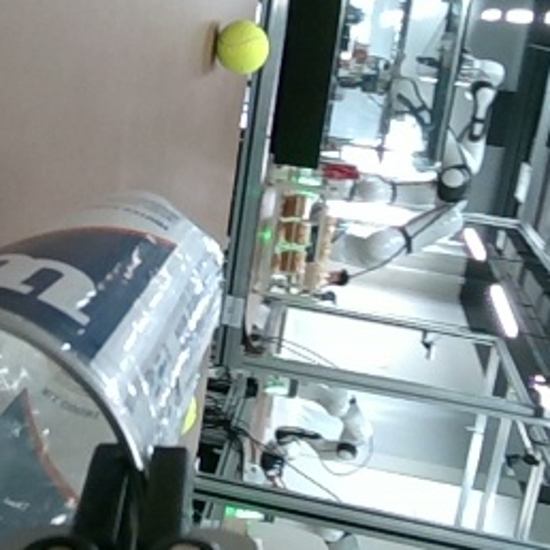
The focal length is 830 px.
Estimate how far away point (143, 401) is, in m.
0.15
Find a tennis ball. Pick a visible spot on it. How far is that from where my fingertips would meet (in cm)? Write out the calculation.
Where the fingertips would meet: pixel (140, 524), depth ≈ 16.4 cm
Tennis ball: pixel (244, 43), depth ≈ 104.6 cm
Forward = object depth - fingertip depth = 104.6 - 16.4 = 88.2 cm
Right of the fingertips ≈ 7.6 cm
Down from the fingertips ≈ -27.5 cm
Straight-line distance = √(forward² + right² + down²) = √(88.2² + 7.6² + (-27.5)²) = 92.7 cm
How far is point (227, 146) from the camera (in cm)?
131.7
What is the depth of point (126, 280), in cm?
17.6
